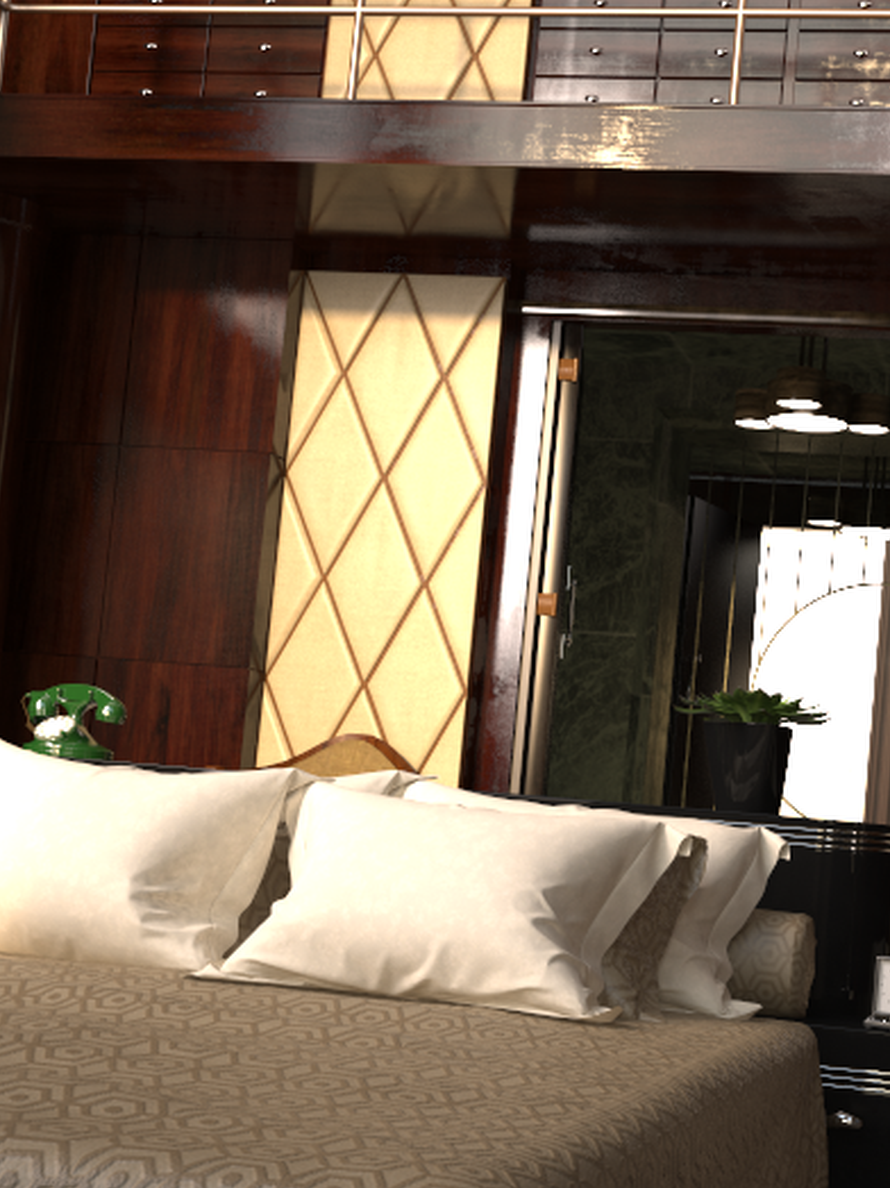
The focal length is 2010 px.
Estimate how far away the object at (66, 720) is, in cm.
352.1
